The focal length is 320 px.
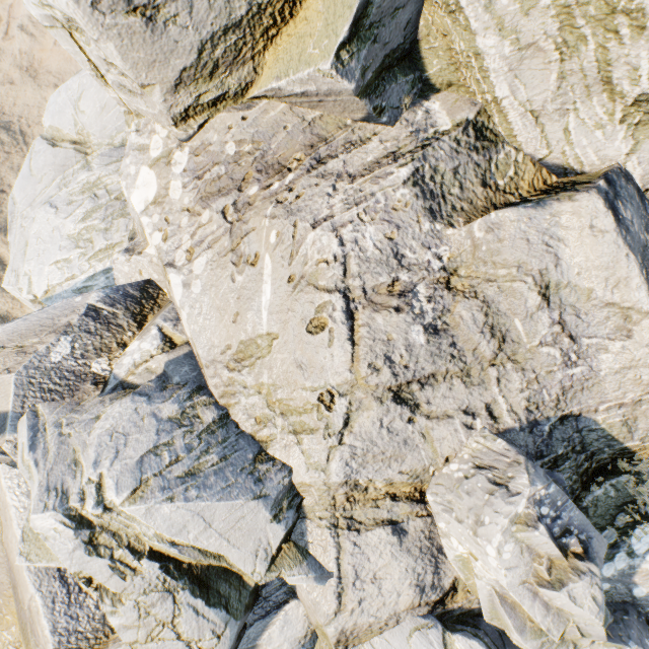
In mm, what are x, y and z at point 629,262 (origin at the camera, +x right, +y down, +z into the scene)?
(5345, -1094, 5691)

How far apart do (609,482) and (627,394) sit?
201 cm

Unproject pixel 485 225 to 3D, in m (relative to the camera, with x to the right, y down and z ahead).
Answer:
(3.01, -1.85, 6.07)

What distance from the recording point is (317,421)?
656 centimetres

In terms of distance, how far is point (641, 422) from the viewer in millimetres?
6418

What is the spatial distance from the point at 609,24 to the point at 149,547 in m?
11.6

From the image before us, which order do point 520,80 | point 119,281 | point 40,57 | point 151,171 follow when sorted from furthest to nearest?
point 40,57
point 119,281
point 151,171
point 520,80

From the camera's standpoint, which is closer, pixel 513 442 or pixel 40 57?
pixel 513 442

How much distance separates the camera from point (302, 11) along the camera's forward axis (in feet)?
20.1

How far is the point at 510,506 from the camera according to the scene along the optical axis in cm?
538

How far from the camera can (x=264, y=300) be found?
6820 millimetres

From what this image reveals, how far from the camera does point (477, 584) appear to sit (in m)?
6.01

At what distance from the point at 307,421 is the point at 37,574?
24.3 feet

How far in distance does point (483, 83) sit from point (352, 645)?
11428 mm

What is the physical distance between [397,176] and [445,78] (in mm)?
2196

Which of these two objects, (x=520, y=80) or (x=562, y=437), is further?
(x=562, y=437)

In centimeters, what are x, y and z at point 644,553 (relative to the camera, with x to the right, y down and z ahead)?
(635, 454, 645)

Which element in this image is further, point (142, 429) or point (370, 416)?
point (142, 429)

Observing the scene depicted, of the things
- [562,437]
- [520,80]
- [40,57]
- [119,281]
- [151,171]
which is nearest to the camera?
[520,80]

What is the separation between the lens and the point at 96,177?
1135 cm

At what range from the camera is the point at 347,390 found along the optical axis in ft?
21.0

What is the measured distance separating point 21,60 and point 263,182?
28969 mm

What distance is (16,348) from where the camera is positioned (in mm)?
7914
